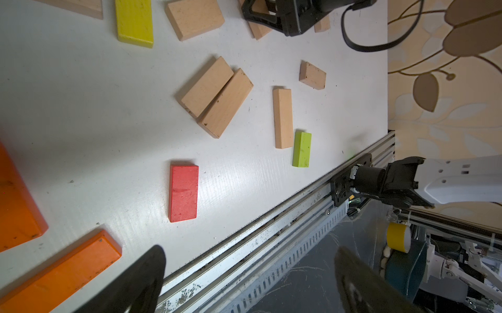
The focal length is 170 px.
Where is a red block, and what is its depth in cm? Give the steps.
Location: (183, 174)
Edge pixels: (182, 220), (184, 165)
Apparent size = √((184 − 182)² + (220 − 165)²) = 55 px
Real size ≈ 5.9 cm
Depth = focal length × real size / apparent size = 170 × 5.9 / 55 = 18.2 cm
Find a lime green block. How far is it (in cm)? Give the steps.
Location: (302, 137)
Edge pixels: (300, 167), (303, 132)
Apparent size = √((303 − 300)² + (167 − 132)²) = 35 px
Real size ≈ 5.9 cm
Depth = focal length × real size / apparent size = 170 × 5.9 / 35 = 28.7 cm
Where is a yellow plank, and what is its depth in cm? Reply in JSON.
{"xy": [135, 26], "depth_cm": 16.1}
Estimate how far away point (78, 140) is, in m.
0.15
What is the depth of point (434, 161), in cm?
31.7
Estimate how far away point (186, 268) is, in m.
0.22
